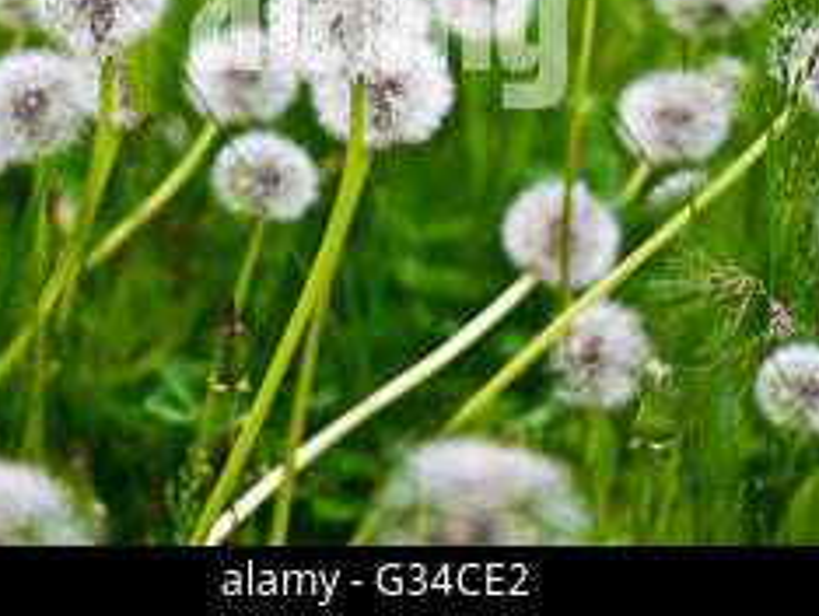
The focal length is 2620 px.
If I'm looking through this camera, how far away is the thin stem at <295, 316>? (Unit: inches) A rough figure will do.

Around 23 in.

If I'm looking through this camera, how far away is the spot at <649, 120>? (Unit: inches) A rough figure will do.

Around 31 in.

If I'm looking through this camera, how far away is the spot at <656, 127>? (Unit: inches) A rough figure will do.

Around 31 in.

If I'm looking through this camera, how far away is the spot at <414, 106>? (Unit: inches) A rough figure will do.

Around 26 in.

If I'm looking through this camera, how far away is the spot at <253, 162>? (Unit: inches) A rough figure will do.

Around 28 in.

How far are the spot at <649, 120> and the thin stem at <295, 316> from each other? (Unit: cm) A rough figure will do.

21 cm

